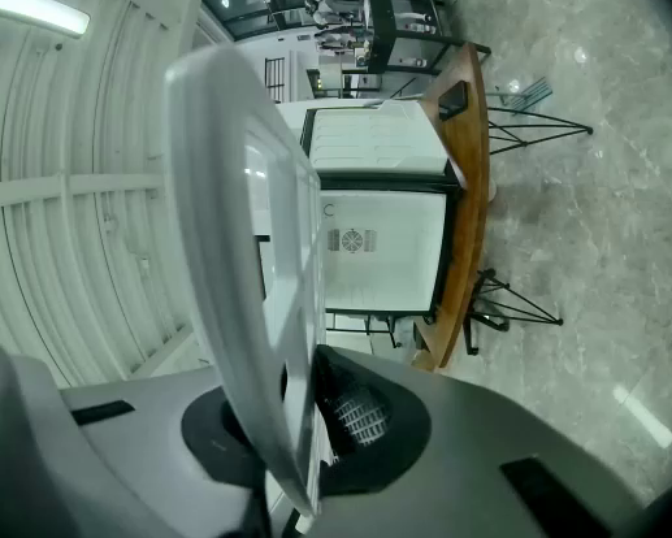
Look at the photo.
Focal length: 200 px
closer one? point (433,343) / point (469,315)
Point (433,343).

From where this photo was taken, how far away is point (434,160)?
437 millimeters.

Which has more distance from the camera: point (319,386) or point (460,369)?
Point (460,369).

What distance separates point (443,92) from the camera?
448 millimeters.

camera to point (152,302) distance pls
1434 millimeters.

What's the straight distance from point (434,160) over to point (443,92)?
288 millimeters.

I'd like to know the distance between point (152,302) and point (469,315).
2719 millimeters.

